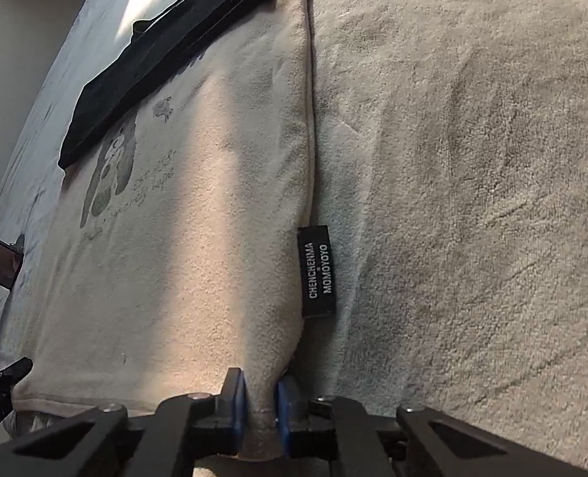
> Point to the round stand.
I don't see a round stand.
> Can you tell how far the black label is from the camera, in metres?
About 0.152 meters.
